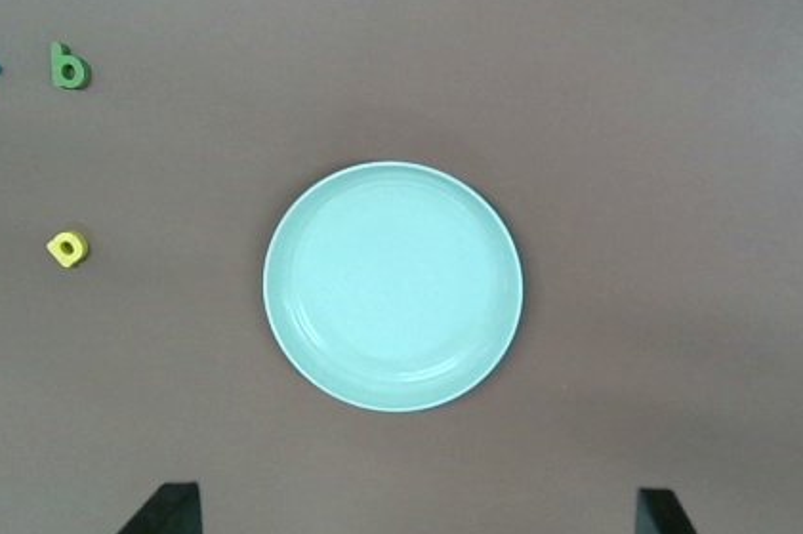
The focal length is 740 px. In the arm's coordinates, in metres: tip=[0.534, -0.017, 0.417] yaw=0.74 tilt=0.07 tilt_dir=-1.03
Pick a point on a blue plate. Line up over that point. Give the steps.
Blue plate: pixel (390, 281)
Spot straight below the gripper: (461, 215)
Error right in the picture ≈ -0.057 m
Error up in the picture ≈ -0.054 m
Picture right, in the arm's axes = (cos(yaw), sin(yaw)) = (cos(0.74), sin(0.74)) = (0.738, 0.674)
Picture up, in the arm's axes = (-sin(yaw), cos(yaw)) = (-0.674, 0.738)
Move = error right × picture right + error up × picture up = -0.057 × (0.738, 0.674) + (-0.054) × (-0.674, 0.738) = (-0.006, -0.078) m
Goal = tip + move = (0.534, -0.017) + (-0.006, -0.078) = (0.528, -0.095) m
Distance to move = √((-0.006)² + (-0.078)²) = 0.078 m
Lined up before the move (within 0.02 m)? 0.078 ≥ 0.02, so no
